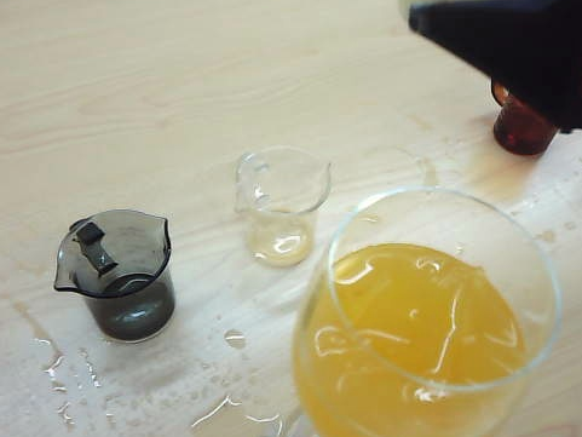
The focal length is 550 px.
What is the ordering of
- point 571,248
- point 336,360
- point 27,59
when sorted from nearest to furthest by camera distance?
1. point 336,360
2. point 571,248
3. point 27,59

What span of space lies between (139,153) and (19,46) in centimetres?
17.1

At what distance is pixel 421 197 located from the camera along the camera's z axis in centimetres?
42.9

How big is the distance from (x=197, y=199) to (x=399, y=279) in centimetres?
26.1

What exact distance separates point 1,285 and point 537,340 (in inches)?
13.85

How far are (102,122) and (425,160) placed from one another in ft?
0.870

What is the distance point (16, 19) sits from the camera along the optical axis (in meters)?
0.535

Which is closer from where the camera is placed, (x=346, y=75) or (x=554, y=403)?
(x=554, y=403)

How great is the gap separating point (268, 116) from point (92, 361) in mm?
243

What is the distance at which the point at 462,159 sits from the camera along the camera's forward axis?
458 millimetres

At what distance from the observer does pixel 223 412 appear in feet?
1.050

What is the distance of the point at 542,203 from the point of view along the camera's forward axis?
1.419 feet

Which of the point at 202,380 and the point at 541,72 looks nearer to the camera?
the point at 541,72

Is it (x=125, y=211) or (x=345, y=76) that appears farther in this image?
(x=345, y=76)

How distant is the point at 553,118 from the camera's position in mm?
220

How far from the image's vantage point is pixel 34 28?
52.9cm

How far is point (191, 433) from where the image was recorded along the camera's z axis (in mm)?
311

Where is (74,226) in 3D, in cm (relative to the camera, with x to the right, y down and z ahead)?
(-12.4, 0.5, 32.7)

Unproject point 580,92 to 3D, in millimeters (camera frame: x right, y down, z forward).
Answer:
(109, -47, 203)

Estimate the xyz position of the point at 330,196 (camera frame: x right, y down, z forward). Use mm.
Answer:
(31, -17, 426)

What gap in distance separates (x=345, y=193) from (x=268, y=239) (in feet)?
0.248

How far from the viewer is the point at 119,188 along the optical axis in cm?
42.0

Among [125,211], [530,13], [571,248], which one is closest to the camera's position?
[530,13]
